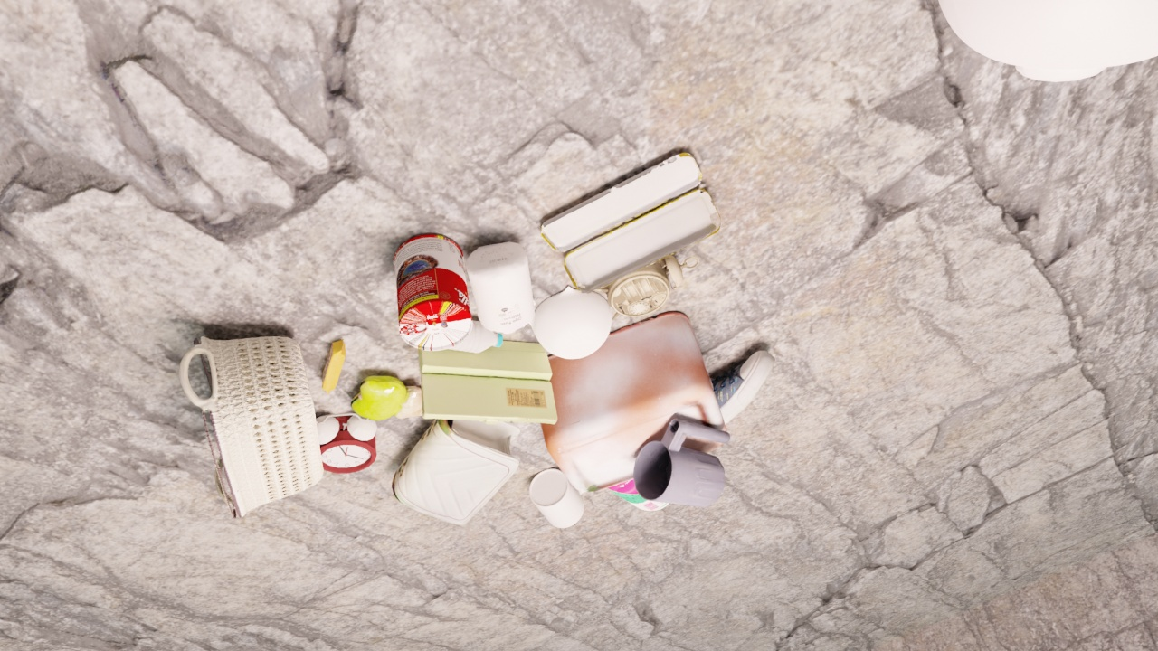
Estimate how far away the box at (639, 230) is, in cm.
103.9
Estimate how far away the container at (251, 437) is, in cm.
108.8
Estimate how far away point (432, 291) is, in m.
0.963
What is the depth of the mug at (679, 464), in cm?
117.2
